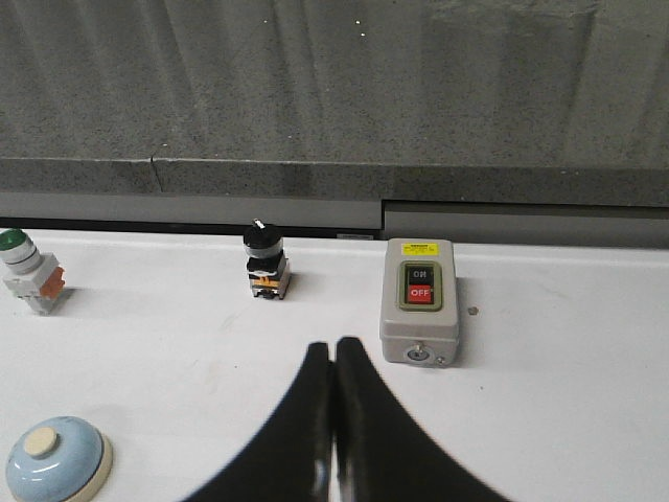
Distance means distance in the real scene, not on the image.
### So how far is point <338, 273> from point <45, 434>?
267 mm

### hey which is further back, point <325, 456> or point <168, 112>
point <168, 112>

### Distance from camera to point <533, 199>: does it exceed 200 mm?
yes

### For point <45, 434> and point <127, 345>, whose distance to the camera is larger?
point <127, 345>

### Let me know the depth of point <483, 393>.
387 mm

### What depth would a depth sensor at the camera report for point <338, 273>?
498 mm

